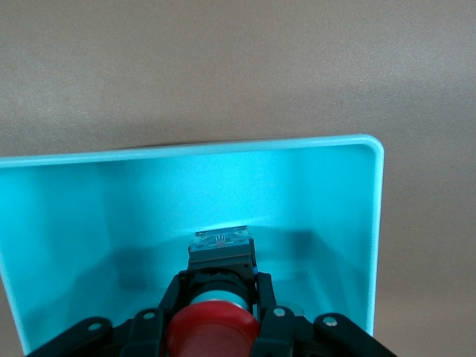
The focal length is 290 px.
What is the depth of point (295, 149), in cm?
17.2
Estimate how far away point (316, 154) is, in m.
0.166
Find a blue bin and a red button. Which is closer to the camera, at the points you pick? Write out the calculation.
Blue bin: at (98, 226), depth ≈ 17.4 cm
Red button: at (210, 329), depth ≈ 10.6 cm
Depths: 10.6 < 17.4
Closer to the camera: red button
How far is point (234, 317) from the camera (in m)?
0.109
